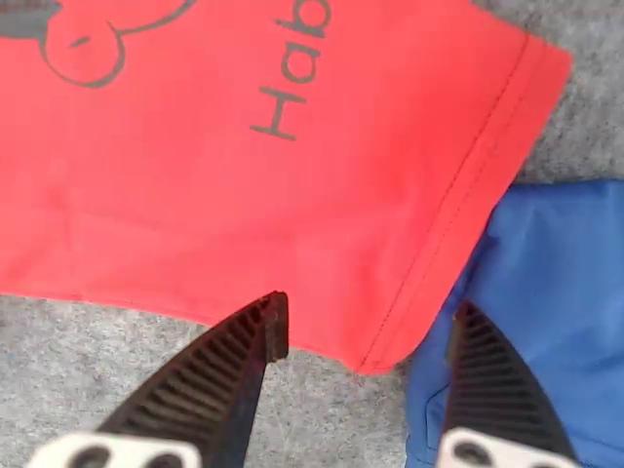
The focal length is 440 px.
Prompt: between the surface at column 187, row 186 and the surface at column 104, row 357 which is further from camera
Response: surface at column 104, row 357

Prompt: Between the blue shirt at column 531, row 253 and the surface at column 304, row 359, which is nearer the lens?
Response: blue shirt at column 531, row 253

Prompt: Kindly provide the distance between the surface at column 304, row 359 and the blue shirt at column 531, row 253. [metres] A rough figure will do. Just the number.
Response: 0.12

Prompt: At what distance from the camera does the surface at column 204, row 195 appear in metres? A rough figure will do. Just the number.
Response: 0.18

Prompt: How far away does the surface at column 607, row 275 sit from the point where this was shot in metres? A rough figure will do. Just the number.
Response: 0.17

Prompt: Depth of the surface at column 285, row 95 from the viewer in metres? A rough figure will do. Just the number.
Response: 0.16

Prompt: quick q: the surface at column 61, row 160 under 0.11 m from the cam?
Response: no

